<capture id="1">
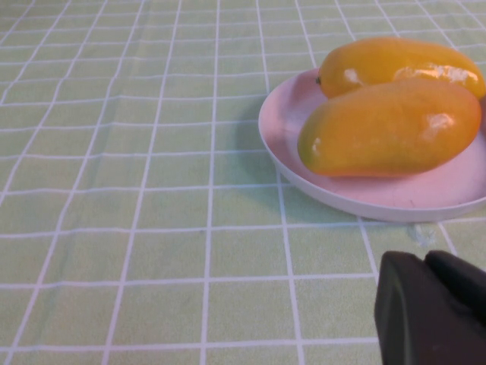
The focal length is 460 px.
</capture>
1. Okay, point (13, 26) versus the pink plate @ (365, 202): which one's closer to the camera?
the pink plate @ (365, 202)
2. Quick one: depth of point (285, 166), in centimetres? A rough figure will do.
33 centimeters
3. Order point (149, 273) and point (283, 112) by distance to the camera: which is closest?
point (149, 273)
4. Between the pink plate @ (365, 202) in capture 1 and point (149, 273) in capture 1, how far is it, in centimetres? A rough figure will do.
13 centimeters
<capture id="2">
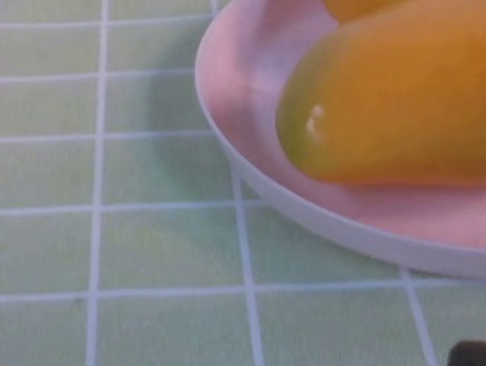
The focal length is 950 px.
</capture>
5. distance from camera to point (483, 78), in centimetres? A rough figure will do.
28 centimeters
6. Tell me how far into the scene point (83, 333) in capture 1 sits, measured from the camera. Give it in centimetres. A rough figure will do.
24 centimeters
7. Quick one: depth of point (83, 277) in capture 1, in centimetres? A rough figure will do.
26 centimeters
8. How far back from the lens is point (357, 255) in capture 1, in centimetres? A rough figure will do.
27 centimeters
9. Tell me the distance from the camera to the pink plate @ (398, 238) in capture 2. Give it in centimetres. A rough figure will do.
28 centimeters
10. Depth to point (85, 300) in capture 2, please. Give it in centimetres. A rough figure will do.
28 centimeters
